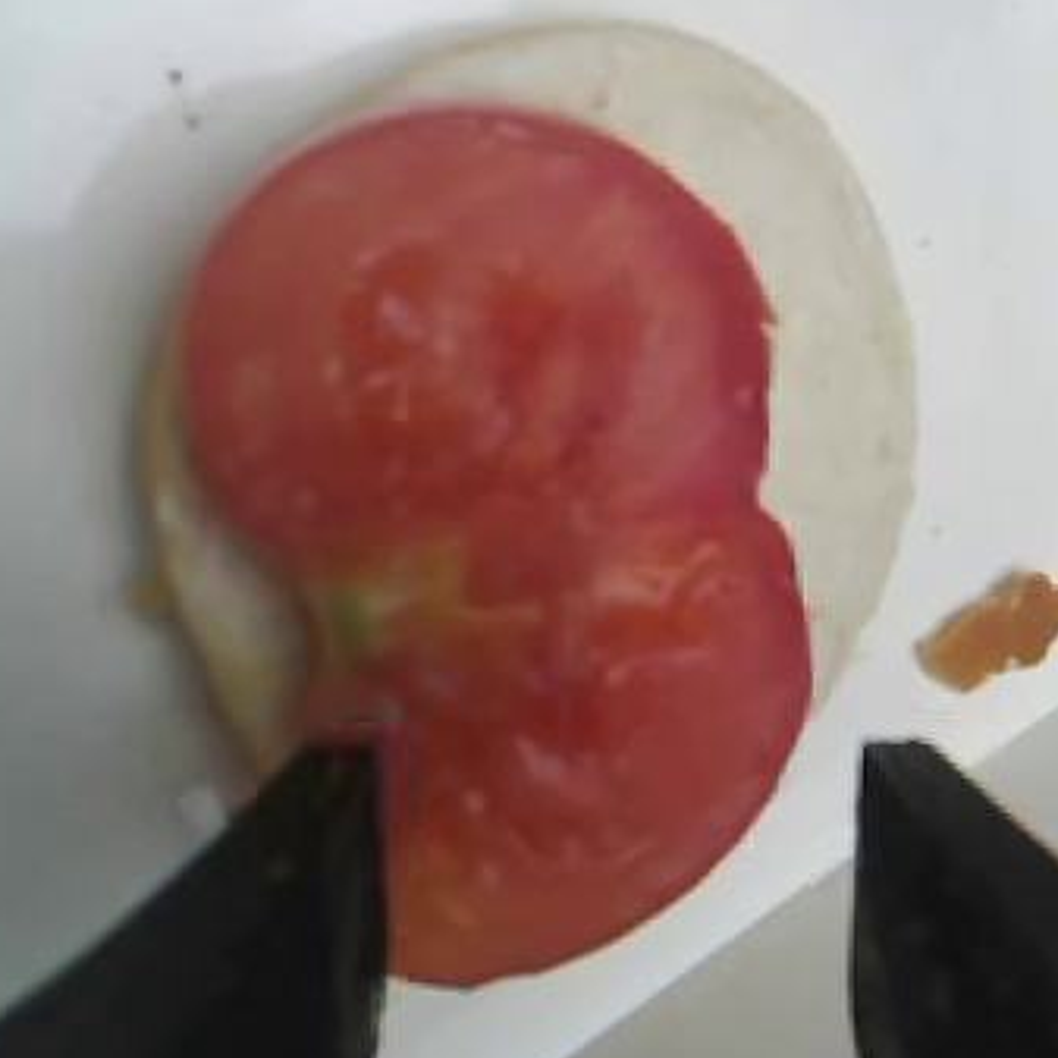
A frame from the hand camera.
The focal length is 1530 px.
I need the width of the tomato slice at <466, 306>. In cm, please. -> 3.4cm
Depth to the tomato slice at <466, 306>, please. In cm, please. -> 13.4cm
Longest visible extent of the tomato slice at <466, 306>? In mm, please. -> 54mm
